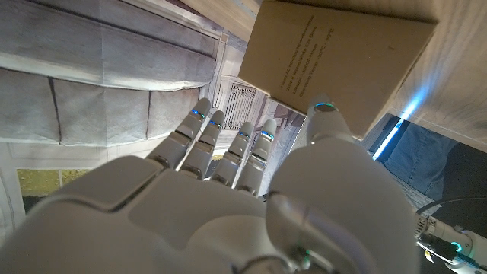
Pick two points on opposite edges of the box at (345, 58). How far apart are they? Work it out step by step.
True size ≈ 15.1 cm
Endpoints: (256, 18), (401, 83)
Apparent size = √((401 − 256)² + (83 − 18)²) = 159 px
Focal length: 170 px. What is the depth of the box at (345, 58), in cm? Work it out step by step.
Distance = focal length × true size ÷ apparent size = 170 × 15.1 ÷ 159 = 16.1 cm
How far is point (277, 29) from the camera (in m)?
0.179
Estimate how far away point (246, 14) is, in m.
0.293
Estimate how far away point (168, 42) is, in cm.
44.5
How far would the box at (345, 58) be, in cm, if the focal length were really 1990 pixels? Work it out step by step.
Distance = focal length × true size ÷ apparent size = 1990 × 15.1 ÷ 159 = 189.0 cm
